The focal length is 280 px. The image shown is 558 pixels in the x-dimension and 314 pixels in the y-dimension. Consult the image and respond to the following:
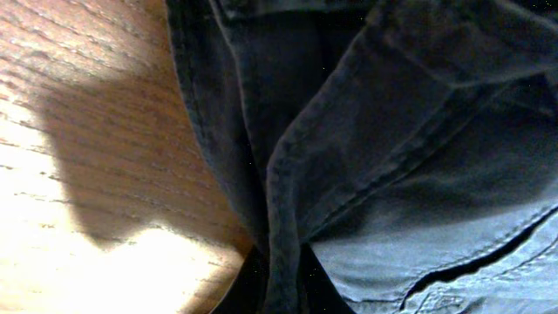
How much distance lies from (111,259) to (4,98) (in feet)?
0.168

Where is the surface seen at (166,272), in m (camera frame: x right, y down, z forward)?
(-0.038, 0.039, 0.094)

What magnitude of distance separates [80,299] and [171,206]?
0.043 meters

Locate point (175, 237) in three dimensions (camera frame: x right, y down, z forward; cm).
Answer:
(-3.4, 2.6, 9.0)

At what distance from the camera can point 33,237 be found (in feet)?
0.249

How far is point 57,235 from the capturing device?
0.078 metres

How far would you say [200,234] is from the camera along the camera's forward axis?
92mm

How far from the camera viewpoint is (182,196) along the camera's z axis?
85 mm

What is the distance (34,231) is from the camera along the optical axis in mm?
75

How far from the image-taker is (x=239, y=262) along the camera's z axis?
0.338ft

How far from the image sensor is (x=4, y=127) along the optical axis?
2.50 inches

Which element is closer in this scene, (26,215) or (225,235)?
(26,215)

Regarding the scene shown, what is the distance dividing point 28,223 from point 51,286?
2.3 centimetres

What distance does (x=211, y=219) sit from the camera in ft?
0.301

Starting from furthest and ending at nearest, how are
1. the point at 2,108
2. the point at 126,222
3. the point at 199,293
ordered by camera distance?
1. the point at 199,293
2. the point at 126,222
3. the point at 2,108

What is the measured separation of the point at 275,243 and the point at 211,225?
23 mm

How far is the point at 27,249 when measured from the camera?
77 mm

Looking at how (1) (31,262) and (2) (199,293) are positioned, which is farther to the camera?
(2) (199,293)

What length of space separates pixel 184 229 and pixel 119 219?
0.062ft

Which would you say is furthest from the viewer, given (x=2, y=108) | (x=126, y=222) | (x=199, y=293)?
(x=199, y=293)

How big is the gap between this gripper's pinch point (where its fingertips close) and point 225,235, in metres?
0.019

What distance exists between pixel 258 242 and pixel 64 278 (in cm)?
5.8

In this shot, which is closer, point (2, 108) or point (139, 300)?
point (2, 108)

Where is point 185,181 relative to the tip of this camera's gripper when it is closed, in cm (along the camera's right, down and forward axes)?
(-2.7, -2.7, -1.2)

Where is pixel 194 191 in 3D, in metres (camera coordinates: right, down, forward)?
(-0.026, 0.010, 0.086)
